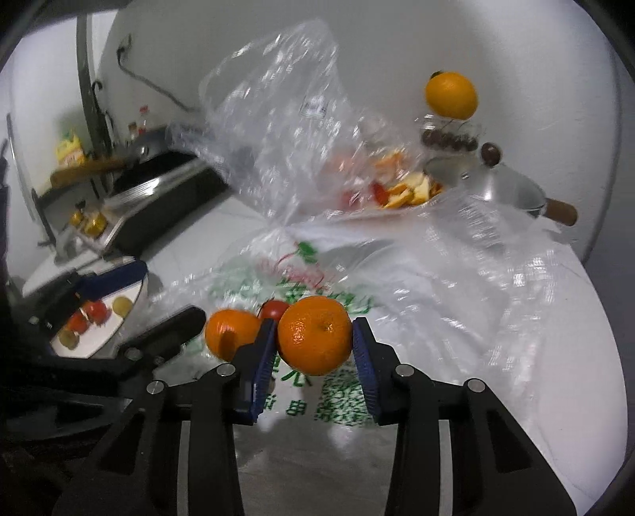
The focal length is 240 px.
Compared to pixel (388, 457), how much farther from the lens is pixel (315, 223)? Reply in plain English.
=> About 10.5cm further away.
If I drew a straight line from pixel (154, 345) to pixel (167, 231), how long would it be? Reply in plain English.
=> About 34.4cm.
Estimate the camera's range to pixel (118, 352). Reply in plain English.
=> Close to 7.6cm.
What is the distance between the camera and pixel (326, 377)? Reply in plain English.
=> 15.5cm from the camera.
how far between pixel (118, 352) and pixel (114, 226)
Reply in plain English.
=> The distance is about 26.8cm.
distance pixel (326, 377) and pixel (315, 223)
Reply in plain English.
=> About 12.4cm.
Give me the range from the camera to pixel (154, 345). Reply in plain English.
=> Roughly 9.2cm.
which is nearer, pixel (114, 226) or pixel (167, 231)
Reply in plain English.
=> Pixel (114, 226) is nearer the lens.
